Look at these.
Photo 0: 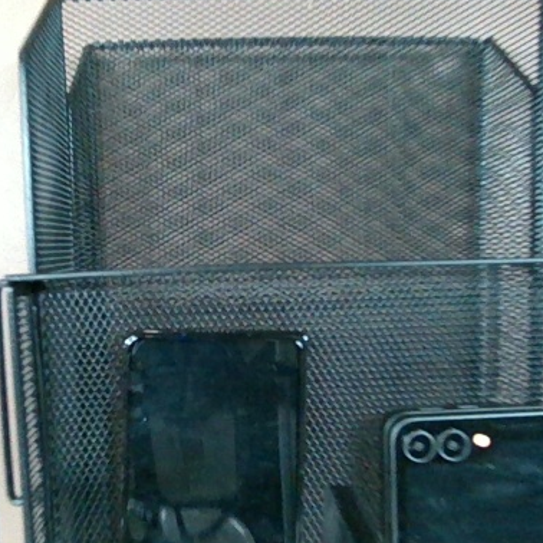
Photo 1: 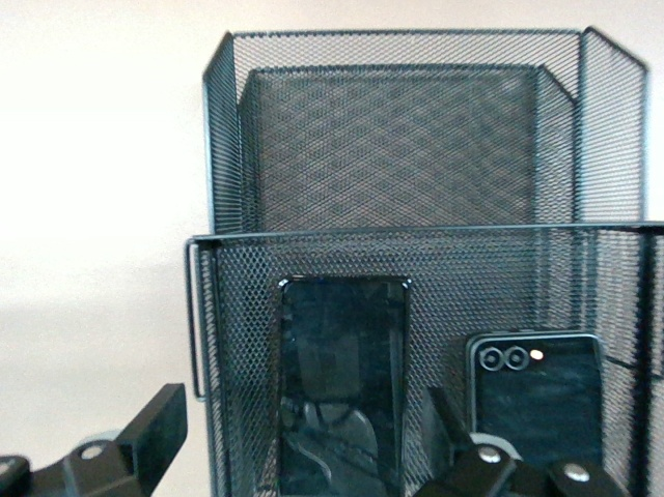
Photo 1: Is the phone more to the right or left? Right
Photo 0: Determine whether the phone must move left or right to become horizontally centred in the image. Left
